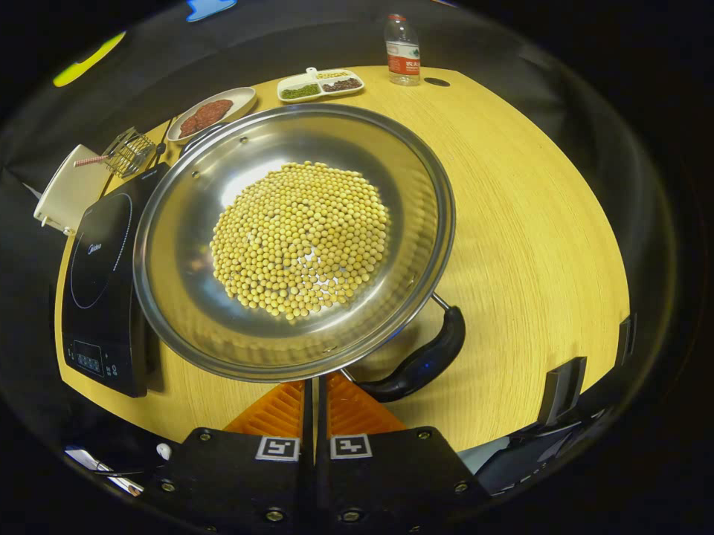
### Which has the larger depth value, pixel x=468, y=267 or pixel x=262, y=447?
pixel x=468, y=267

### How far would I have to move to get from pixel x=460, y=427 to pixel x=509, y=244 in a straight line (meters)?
0.210

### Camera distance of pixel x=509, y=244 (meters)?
0.217

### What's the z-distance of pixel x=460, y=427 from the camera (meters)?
0.160

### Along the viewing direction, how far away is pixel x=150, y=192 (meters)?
0.205

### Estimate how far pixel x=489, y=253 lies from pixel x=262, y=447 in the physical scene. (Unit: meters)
0.246

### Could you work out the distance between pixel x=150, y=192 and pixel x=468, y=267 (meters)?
0.383

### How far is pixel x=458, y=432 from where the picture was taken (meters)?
0.158

